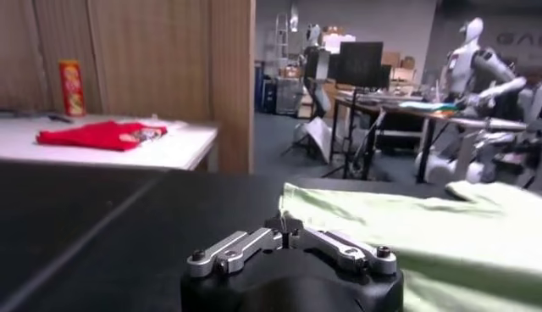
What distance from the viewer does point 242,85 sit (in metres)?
0.979

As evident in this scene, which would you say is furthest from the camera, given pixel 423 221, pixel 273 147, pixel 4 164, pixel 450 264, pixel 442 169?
pixel 273 147

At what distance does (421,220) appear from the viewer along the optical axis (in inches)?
16.52

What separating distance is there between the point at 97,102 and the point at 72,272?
1.169m

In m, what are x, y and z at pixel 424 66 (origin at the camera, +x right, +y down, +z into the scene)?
(4.012, -2.369, 7.247)

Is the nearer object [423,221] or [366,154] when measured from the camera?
[423,221]

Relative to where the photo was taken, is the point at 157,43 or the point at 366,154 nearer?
the point at 157,43

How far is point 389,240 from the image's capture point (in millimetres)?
359

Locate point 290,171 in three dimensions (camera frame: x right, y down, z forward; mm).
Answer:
(199, 151, 2904)

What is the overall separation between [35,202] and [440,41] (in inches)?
337.03

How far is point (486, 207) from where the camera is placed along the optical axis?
0.471 m

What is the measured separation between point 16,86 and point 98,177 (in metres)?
1.185

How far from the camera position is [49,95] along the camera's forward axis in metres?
1.344

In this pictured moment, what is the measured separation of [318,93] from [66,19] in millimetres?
2965

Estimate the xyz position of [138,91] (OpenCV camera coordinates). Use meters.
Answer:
(-0.607, -0.299, 1.261)

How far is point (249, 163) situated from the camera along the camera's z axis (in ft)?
3.399

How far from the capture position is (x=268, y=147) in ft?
12.166

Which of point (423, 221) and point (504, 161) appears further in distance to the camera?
point (504, 161)

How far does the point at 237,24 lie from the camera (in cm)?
95.6

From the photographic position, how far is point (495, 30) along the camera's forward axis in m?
6.555

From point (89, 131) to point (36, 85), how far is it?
86.5cm

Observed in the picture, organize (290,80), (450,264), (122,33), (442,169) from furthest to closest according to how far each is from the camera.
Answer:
1. (290,80)
2. (442,169)
3. (122,33)
4. (450,264)

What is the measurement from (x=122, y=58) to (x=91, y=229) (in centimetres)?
107.2
